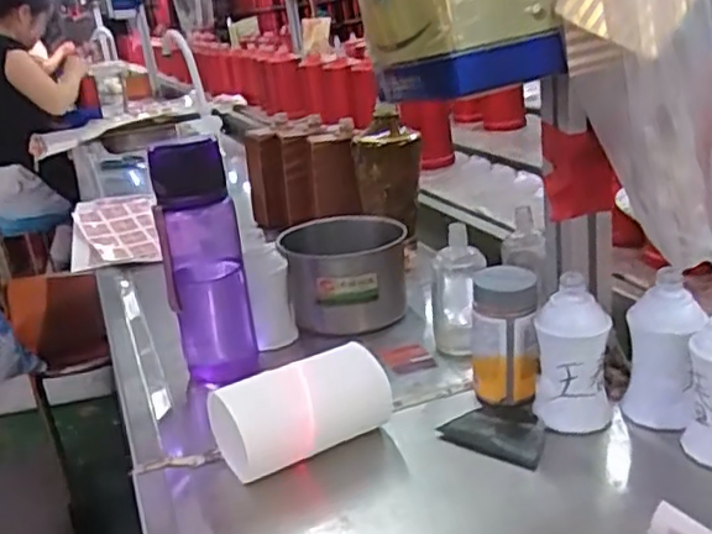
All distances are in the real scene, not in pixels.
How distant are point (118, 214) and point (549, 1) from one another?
0.85m

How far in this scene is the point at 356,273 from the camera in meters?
0.76

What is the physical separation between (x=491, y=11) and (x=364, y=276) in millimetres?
327

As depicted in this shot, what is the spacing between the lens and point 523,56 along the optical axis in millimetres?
513

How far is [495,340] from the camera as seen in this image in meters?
0.60

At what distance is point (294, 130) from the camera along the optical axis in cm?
113.8

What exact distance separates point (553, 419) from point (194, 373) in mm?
347

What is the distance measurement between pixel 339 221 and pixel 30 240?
2110mm

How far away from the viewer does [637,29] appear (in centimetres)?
48.2

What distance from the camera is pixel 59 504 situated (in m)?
1.39

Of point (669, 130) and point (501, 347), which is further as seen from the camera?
point (501, 347)

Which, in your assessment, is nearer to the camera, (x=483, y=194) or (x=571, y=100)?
(x=571, y=100)

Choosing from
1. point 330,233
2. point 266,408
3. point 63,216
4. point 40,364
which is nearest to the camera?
point 266,408

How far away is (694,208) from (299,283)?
0.40m

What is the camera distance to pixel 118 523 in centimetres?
181.4

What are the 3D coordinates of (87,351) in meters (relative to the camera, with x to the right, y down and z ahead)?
(-0.551, 0.174, 1.535)

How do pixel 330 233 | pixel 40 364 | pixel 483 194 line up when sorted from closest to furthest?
1. pixel 330 233
2. pixel 483 194
3. pixel 40 364

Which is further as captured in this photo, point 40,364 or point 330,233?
point 40,364

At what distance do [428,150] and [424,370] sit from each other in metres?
0.75

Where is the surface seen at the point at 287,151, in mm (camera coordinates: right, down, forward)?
(-100, -168, 1092)

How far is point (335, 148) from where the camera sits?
105.0 cm

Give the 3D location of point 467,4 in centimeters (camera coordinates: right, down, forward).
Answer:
(7.2, -17.0, 48.9)

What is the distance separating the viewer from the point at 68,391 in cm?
212.1
